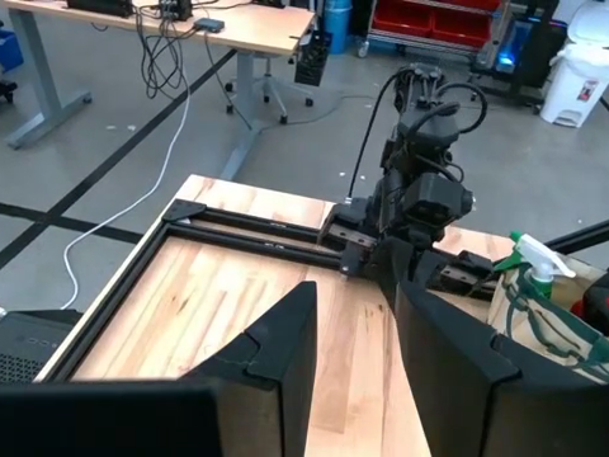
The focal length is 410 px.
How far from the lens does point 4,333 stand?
0.730 meters

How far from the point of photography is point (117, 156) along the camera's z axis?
2384 millimetres

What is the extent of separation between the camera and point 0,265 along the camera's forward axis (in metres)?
1.702

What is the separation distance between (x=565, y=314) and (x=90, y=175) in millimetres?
2303

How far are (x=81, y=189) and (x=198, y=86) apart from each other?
1400mm

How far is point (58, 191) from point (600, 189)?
3296 mm

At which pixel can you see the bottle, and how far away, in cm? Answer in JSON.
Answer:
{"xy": [534, 259], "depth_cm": 52.7}

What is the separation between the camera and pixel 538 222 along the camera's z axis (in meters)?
2.320

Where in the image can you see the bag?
[547,345]

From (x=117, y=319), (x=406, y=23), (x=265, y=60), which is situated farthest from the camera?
(x=406, y=23)

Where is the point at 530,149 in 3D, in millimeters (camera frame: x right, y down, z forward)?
(1709, -598, 3016)

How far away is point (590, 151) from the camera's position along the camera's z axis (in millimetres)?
3108

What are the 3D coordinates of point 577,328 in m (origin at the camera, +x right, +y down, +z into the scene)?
(0.322, 0.117, 0.465)

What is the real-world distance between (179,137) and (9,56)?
1.491 m

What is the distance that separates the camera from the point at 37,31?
2.253 metres

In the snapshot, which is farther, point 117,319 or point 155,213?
point 155,213

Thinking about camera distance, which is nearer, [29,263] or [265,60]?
[29,263]

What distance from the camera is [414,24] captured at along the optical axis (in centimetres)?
397.3

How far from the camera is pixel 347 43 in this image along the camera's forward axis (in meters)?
4.182
